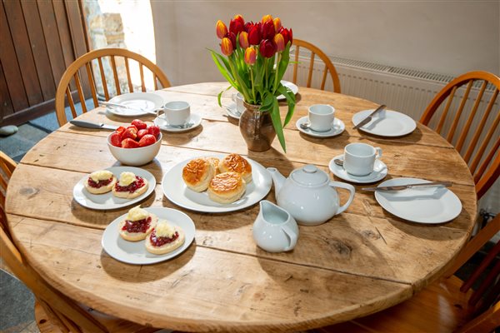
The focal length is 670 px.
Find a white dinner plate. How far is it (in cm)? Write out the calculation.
Pixel: (202, 198)
Edges: (163, 191), (270, 187)
Size in pixels = sqrt((270 - 163)**2 + (191 - 187)**2) = 107 px
Actual size ~ 26.1 cm
Depth = focal length * actual size / size in pixels = 670 * 26.1 / 107 = 163.4 cm
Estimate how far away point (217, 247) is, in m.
1.471
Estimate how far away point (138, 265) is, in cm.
142.2
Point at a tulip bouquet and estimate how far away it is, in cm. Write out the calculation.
Pixel: (257, 65)
Edges: (237, 15), (284, 150)
Size in pixels = sqrt((284 - 237)**2 + (150 - 15)**2) = 143 px
Actual size ~ 35.9 cm
Depth = focal length * actual size / size in pixels = 670 * 35.9 / 143 = 168.2 cm
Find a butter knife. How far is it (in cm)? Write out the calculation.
Pixel: (409, 186)
Edges: (362, 189), (452, 183)
Size in pixels = sqrt((452 - 362)**2 + (189 - 183)**2) = 90 px
Actual size ~ 22.5 cm
Depth = focal length * actual size / size in pixels = 670 * 22.5 / 90 = 167.5 cm
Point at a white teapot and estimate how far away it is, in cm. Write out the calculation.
Pixel: (309, 195)
Edges: (272, 181), (347, 206)
Size in pixels = sqrt((347 - 272)**2 + (206 - 181)**2) = 79 px
Actual size ~ 17.9 cm
Depth = focal length * actual size / size in pixels = 670 * 17.9 / 79 = 151.8 cm
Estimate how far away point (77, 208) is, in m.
1.582
